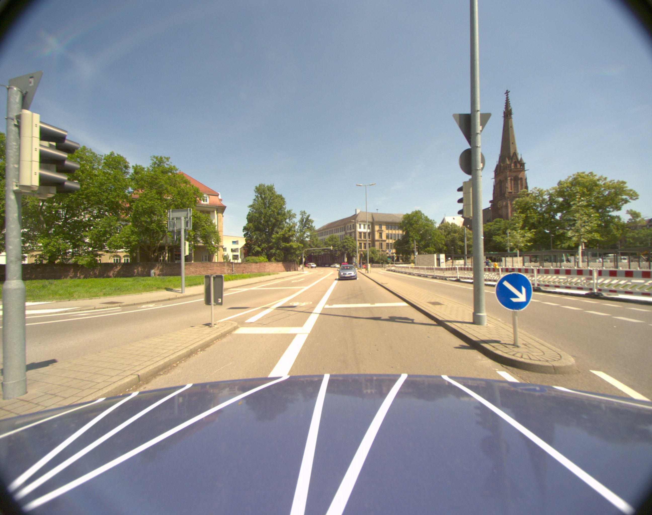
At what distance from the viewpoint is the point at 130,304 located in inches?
431

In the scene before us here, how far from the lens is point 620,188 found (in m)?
44.6

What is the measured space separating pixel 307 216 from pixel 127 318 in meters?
52.8

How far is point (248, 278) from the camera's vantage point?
89.4 ft

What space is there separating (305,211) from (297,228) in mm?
4822

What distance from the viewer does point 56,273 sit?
104 feet

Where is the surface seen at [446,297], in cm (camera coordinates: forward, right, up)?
(963, 502, -159)

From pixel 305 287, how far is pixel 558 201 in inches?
2937

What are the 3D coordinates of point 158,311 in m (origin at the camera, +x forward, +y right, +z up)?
(9.47, -6.98, -2.13)

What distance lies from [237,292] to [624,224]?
75066 millimetres

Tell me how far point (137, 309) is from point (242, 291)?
249 inches

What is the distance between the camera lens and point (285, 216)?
5701 cm

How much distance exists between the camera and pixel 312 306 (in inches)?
358

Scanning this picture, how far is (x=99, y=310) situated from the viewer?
9.60 meters

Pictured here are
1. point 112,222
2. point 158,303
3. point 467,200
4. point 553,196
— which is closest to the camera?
point 467,200

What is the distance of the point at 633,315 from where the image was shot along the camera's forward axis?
21.3ft

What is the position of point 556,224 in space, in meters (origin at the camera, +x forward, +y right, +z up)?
(51.27, 51.34, 8.05)

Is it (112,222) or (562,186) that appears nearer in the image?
(112,222)

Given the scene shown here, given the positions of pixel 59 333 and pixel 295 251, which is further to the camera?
pixel 295 251

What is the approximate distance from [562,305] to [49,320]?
17967mm

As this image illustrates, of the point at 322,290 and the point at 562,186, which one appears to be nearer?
the point at 322,290

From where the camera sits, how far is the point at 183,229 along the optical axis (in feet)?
45.1

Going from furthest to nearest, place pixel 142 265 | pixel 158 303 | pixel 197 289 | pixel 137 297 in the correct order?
1. pixel 142 265
2. pixel 197 289
3. pixel 137 297
4. pixel 158 303
